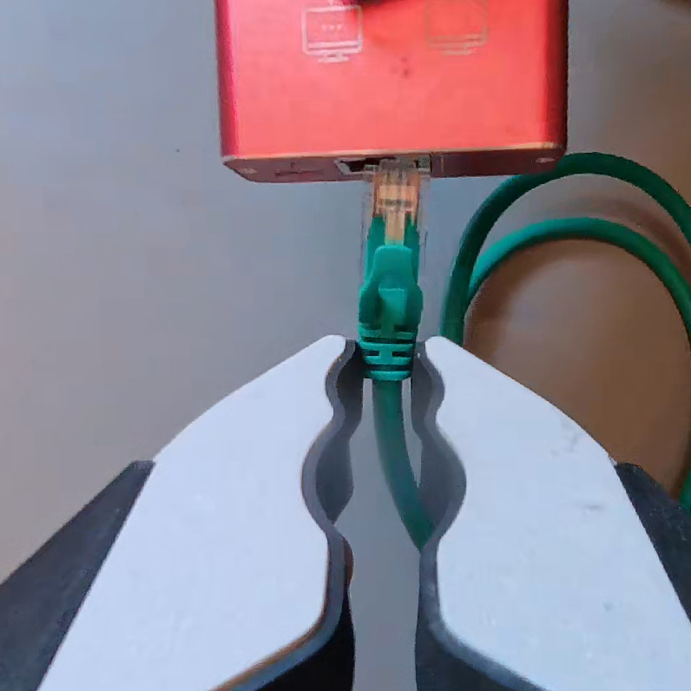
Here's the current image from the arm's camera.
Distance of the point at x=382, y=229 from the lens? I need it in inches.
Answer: about 5.1 inches
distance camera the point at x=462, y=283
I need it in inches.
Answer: about 8.2 inches
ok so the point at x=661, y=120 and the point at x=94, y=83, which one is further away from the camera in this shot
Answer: the point at x=661, y=120
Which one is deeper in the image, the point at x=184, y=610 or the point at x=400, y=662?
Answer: the point at x=400, y=662
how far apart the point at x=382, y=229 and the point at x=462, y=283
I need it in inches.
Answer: about 3.3 inches
